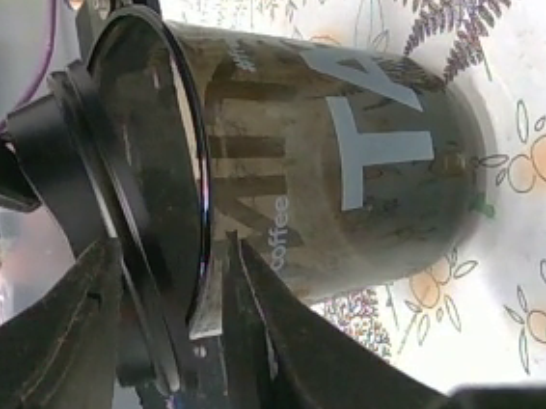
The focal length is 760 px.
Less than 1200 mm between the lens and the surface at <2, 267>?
Yes
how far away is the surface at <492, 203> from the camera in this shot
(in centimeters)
21.5 cm
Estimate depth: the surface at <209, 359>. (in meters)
0.383 m
